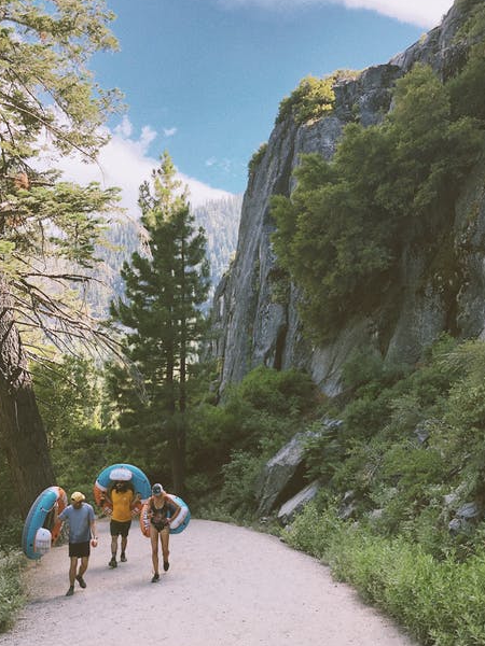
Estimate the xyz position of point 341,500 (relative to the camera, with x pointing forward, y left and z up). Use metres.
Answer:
(10.64, -2.14, -3.85)

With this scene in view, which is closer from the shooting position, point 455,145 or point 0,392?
point 0,392

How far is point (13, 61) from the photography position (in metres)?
8.81

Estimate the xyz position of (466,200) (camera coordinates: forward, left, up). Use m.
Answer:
(14.32, -6.49, 3.55)

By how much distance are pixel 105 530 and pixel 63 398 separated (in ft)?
14.0

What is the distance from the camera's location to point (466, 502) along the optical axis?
6.05 metres

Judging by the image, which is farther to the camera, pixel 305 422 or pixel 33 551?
pixel 305 422

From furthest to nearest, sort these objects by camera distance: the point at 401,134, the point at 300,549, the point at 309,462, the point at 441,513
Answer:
the point at 401,134 > the point at 309,462 > the point at 300,549 > the point at 441,513

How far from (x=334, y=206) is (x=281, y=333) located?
1068 centimetres

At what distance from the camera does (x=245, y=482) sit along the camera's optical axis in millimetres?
15700

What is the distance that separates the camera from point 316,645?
4.67 metres

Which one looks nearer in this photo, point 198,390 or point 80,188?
point 80,188

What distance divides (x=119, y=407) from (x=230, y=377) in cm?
1401

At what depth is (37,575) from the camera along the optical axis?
8336 mm

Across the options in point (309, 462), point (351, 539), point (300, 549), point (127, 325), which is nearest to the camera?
point (351, 539)

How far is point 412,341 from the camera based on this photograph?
15.0m

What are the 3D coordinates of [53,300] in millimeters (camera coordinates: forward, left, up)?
(9750, 3784, 441)

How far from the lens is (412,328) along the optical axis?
50.1ft

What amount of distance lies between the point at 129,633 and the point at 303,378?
1628 centimetres

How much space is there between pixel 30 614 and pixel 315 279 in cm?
1473

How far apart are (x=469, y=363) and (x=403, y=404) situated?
335 centimetres

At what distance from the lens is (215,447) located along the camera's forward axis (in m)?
19.7

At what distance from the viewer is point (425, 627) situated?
177 inches
